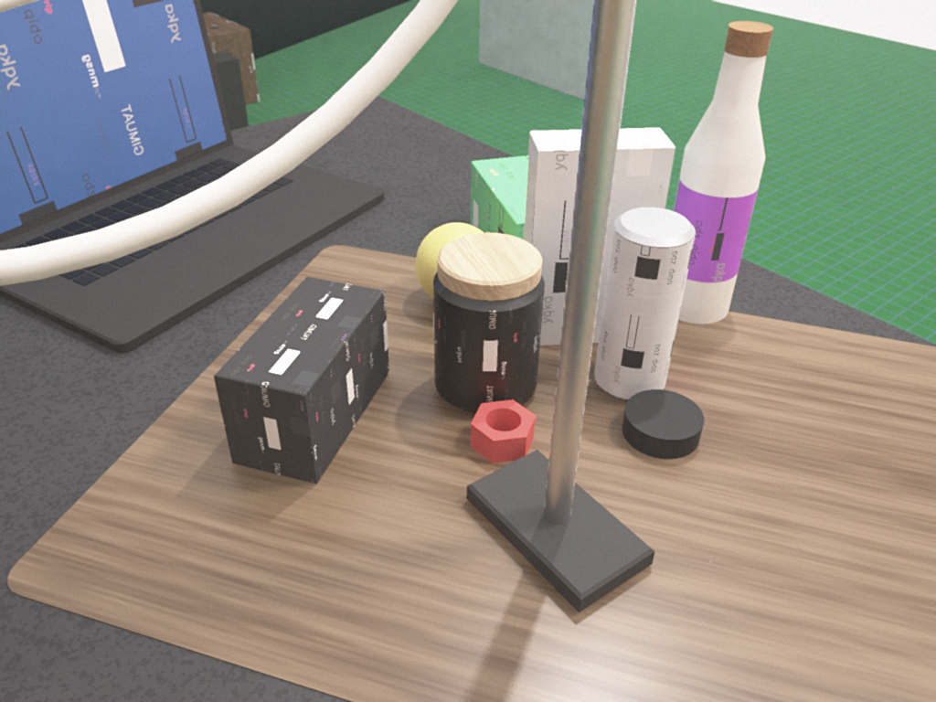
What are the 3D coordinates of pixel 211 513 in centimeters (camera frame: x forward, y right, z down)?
(49.7, -15.8, 10.0)

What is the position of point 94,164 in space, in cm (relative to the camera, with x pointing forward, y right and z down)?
(81.2, -37.7, -18.8)

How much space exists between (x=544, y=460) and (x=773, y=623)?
0.162 metres

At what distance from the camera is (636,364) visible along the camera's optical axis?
22.32 inches

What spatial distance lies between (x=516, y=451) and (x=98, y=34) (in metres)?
0.597

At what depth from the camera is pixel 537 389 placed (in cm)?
60.1

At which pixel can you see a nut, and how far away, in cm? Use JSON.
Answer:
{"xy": [502, 420], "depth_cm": 55.8}

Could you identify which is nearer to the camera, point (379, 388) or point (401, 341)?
point (379, 388)

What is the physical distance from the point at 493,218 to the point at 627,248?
0.226 metres

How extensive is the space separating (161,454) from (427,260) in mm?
252

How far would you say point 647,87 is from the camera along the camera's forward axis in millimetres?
3732

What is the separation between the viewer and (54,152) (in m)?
0.774

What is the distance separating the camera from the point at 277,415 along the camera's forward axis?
492 mm

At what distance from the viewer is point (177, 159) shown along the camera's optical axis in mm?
894

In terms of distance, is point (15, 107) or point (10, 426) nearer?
point (10, 426)

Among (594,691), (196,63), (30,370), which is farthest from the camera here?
(196,63)

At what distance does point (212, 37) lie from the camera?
3.233 meters

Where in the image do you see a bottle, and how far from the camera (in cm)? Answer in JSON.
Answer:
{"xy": [723, 175], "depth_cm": 59.9}

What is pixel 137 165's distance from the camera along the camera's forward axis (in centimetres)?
85.4
